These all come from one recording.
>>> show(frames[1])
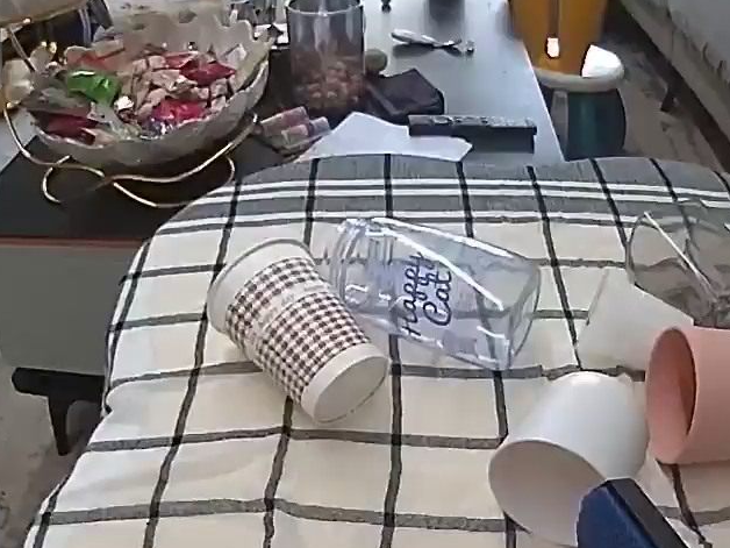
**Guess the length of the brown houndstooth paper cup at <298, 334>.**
4.2in

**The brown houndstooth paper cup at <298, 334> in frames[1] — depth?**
14.7in

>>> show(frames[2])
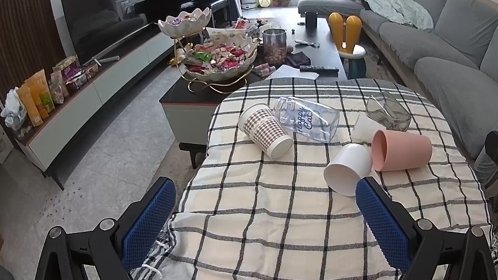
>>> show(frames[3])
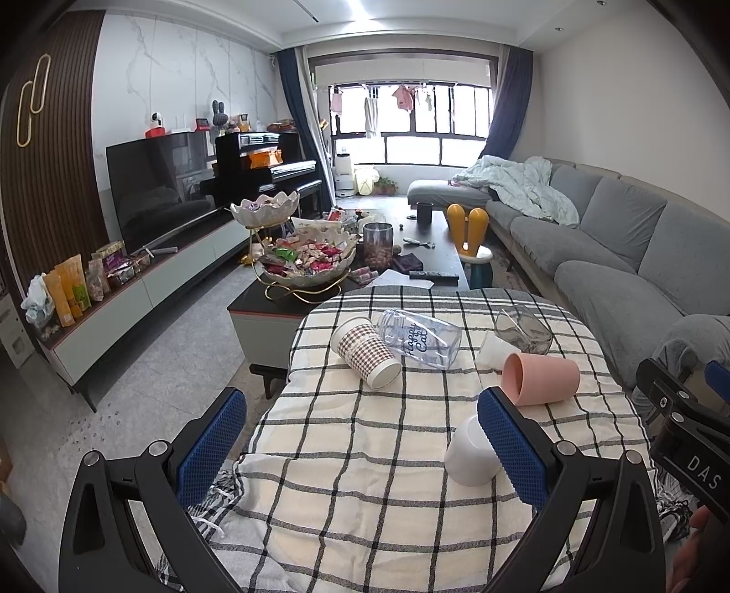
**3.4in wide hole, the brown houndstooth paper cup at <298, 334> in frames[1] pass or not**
yes

